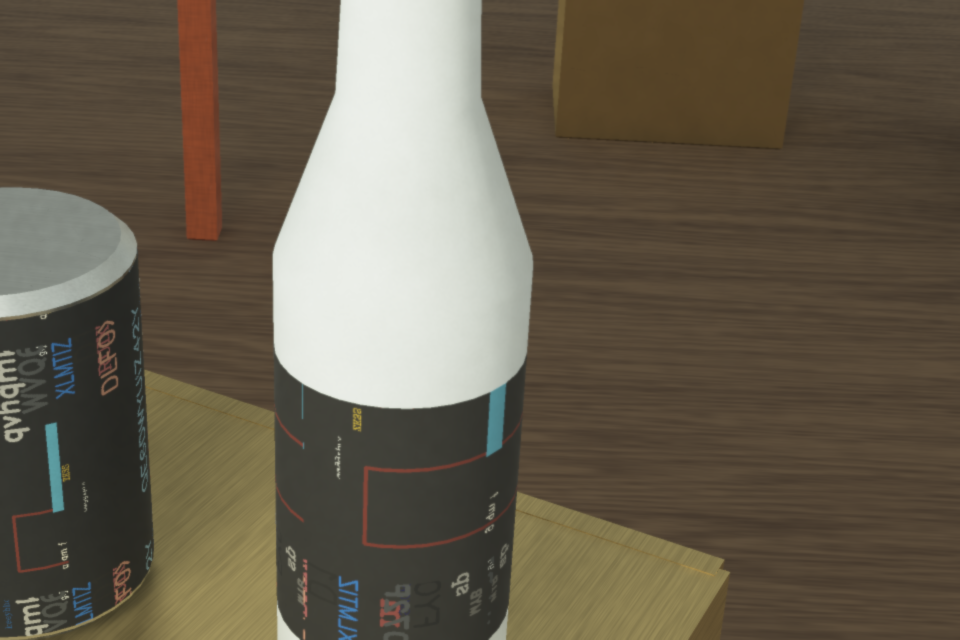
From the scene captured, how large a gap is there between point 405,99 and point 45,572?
0.19m

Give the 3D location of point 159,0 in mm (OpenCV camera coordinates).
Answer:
(-697, -695, 3606)

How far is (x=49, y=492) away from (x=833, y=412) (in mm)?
1890

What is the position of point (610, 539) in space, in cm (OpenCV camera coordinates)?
(4.1, 6.9, 52.2)

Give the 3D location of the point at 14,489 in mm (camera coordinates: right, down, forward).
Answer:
(-123, 45, 438)

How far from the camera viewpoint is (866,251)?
267.9 cm

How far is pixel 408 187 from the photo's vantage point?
0.35 meters

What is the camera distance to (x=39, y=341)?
0.42m

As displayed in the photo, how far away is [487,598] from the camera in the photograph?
0.41 meters

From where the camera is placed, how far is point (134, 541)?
47.5cm

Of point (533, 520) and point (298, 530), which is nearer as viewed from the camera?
point (298, 530)

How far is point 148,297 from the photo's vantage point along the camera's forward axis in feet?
7.95

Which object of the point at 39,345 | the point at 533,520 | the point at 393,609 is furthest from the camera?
the point at 533,520

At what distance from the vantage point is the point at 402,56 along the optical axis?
34.4cm

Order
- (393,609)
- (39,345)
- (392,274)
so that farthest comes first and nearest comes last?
(39,345), (393,609), (392,274)

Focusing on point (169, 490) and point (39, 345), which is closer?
point (39, 345)

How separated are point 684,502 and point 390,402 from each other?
5.573 ft

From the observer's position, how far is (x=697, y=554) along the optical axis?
518 mm

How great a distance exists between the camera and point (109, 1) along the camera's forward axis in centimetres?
358.4

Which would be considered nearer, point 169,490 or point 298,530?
point 298,530

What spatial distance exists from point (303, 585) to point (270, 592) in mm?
92

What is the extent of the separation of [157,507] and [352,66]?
0.728ft

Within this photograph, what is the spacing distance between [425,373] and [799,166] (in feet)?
8.82
